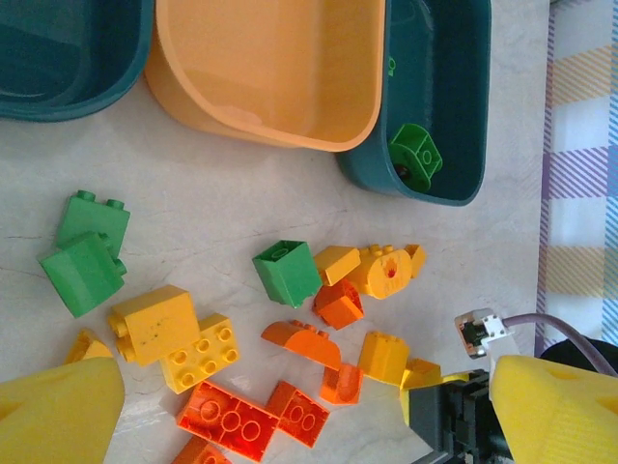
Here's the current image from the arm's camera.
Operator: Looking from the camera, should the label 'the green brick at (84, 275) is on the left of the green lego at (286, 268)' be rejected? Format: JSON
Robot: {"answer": "no"}
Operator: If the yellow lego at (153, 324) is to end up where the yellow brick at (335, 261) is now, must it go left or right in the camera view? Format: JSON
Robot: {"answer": "right"}
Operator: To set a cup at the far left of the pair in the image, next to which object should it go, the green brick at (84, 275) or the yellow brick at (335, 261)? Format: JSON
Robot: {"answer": "the green brick"}
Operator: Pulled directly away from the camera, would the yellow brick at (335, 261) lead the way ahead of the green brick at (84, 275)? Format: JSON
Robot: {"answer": "yes"}
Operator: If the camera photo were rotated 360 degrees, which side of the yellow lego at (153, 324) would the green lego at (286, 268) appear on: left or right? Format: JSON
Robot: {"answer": "right"}
